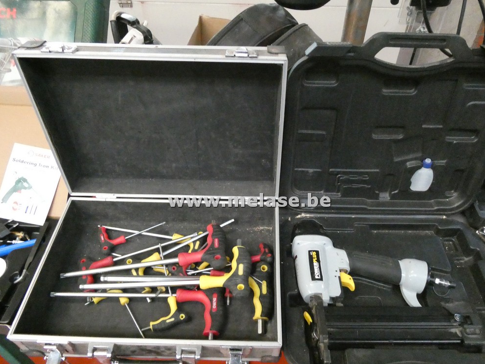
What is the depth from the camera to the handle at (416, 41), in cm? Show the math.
Opposite edges: (363, 43), (469, 47)
Actual size across the view ≈ 17.0 cm
Size in pixels = √((469 − 363)² + (47 − 43)²) = 106 px
Focal length ≈ 370 px
Depth = focal length × actual size / size in pixels = 370 × 17.0 / 106 = 59.3 cm
